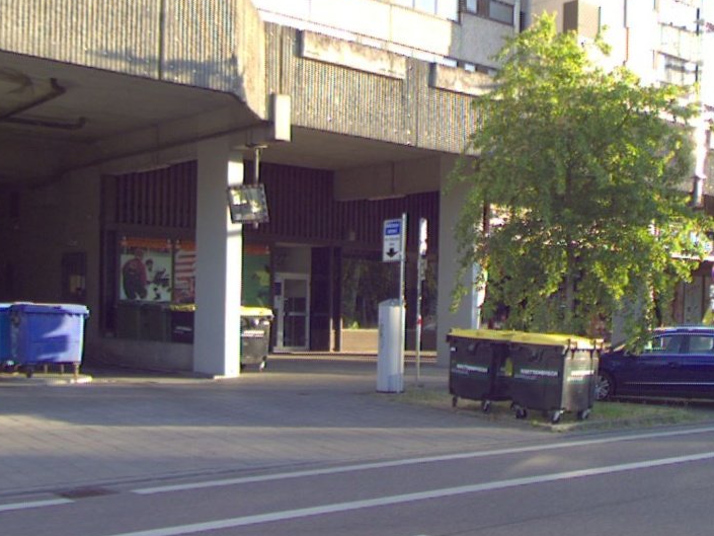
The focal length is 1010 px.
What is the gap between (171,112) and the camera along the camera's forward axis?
21.4 m

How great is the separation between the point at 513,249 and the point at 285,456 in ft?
27.5

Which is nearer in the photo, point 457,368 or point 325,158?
point 457,368

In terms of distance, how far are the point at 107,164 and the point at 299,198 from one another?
19.8 feet

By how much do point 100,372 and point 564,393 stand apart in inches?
387

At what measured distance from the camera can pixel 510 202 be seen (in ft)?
58.1

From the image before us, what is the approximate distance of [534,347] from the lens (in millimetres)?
15396

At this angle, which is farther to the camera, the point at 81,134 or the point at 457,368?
the point at 81,134

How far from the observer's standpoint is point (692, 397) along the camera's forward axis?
20170 millimetres

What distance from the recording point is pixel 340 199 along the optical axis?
2928cm

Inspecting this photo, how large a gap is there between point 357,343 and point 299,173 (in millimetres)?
5125

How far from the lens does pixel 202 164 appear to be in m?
20.9

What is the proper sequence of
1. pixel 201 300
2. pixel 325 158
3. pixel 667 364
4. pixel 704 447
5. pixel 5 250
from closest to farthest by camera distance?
pixel 704 447 < pixel 667 364 < pixel 201 300 < pixel 325 158 < pixel 5 250

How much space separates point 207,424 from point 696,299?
32238 mm

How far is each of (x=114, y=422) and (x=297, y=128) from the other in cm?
1085

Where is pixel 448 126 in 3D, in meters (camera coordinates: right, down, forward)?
(1.98, -2.95, 22.14)

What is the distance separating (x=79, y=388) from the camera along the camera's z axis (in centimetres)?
1662

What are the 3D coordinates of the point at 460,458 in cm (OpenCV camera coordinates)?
(120, 214, 1165)

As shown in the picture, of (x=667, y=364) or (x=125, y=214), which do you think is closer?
(x=667, y=364)

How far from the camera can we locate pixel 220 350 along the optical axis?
20.2 m

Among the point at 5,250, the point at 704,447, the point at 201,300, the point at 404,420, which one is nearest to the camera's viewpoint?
the point at 704,447

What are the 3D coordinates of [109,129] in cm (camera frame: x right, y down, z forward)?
(-575, -309, 2343)

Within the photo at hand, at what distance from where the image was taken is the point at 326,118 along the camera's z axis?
19956 millimetres
